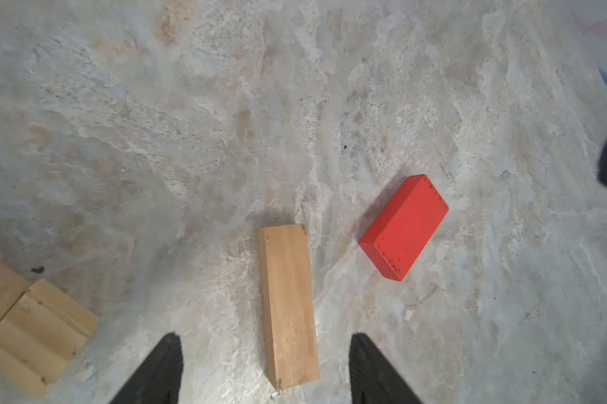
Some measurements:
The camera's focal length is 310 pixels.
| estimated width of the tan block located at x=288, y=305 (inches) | 1.1 |
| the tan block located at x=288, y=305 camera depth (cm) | 16.0 |
